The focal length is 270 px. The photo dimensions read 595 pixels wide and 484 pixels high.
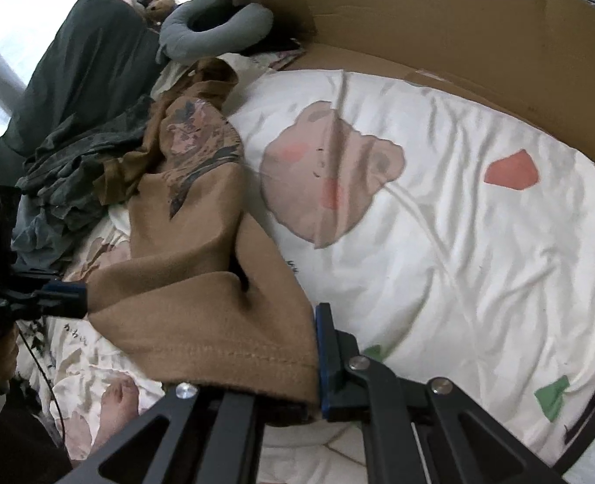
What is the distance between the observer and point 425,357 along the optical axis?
186 mm

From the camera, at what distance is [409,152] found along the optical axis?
27.7cm

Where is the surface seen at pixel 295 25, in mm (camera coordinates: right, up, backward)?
(-12, 542, -509)

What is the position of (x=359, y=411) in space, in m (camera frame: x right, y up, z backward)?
(0.018, -0.051, -0.068)

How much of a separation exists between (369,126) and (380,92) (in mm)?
81

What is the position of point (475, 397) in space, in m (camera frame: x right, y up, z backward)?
(0.142, -0.126, -0.153)

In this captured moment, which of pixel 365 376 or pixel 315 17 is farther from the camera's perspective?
pixel 315 17

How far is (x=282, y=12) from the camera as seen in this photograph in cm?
48.4

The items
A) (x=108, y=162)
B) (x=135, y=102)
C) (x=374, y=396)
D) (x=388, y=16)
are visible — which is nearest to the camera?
(x=374, y=396)

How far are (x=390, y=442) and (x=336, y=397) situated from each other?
0.087 ft

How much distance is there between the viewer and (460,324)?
18.6 centimetres

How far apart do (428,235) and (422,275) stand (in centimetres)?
4.0

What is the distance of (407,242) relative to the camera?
23.4 cm

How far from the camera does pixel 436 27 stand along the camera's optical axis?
267 millimetres

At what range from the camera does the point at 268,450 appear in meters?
0.19

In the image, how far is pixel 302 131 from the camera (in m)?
0.35

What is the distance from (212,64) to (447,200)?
1.563ft

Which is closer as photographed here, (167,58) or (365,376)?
(365,376)

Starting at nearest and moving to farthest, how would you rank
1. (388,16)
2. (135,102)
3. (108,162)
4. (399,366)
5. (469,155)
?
(399,366) → (469,155) → (388,16) → (108,162) → (135,102)

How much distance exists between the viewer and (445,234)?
0.22 m

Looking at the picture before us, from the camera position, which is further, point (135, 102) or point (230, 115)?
point (135, 102)

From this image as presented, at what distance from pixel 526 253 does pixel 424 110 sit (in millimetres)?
223

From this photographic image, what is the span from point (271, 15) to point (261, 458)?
811 millimetres
